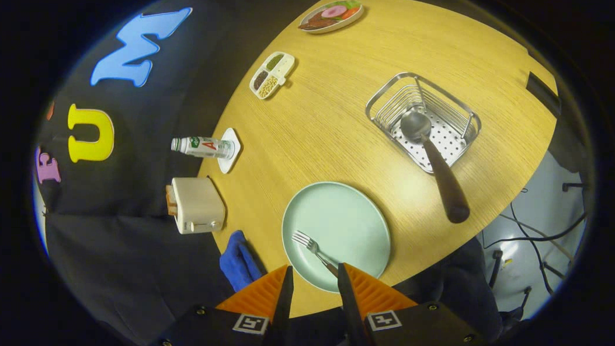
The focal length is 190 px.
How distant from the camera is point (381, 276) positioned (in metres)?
0.225

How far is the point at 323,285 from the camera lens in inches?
10.51

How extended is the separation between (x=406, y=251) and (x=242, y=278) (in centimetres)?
36.7

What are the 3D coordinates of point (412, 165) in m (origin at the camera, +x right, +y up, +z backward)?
(0.143, 0.014, -0.235)

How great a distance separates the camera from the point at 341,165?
1.020 feet

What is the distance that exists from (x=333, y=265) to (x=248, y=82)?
695 mm

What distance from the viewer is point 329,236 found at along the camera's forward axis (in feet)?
0.964

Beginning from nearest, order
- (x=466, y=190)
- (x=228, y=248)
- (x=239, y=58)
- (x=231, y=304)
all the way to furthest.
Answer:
(x=231, y=304), (x=466, y=190), (x=228, y=248), (x=239, y=58)

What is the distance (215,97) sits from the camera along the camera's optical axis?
2.049 feet

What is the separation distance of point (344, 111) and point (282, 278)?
31.3 cm

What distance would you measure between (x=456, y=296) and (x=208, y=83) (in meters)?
1.123

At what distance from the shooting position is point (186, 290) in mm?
541

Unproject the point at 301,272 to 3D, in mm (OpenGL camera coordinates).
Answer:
(-13, -199, -294)

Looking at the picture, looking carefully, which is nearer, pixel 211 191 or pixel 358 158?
pixel 358 158

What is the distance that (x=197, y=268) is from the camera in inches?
26.27

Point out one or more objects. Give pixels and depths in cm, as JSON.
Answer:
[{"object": "fork", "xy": [315, 249], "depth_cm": 30.3}, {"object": "plate", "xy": [345, 208], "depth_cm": 27.8}]

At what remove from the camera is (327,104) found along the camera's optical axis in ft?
1.171

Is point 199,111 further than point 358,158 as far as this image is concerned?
Yes
